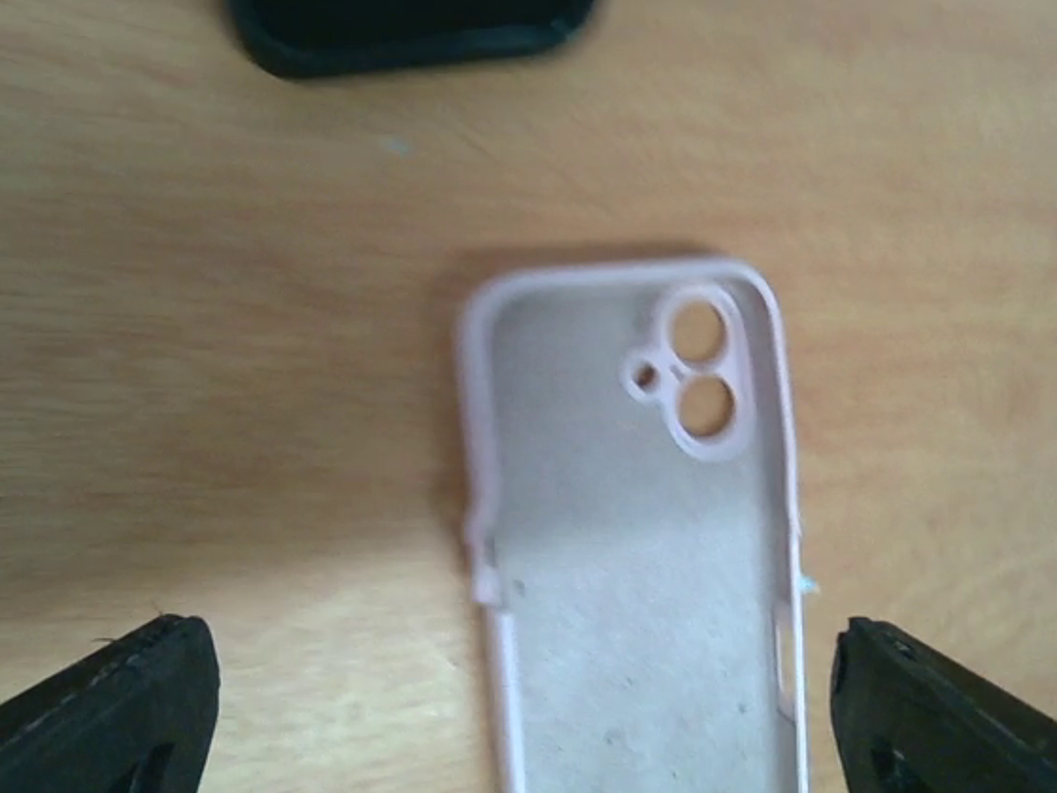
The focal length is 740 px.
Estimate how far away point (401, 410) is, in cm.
15.3
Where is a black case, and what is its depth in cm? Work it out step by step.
Location: (318, 14)
Edges: (233, 16), (587, 16)
Apparent size = 587 - 233 = 354 px
True size ≈ 6.9 cm
Distance from the camera = focal length × true size / apparent size = 740 × 6.9 / 354 = 14.4 cm
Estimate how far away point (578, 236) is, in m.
0.165
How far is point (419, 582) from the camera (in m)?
0.156
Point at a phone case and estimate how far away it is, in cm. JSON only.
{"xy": [631, 539], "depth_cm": 17.1}
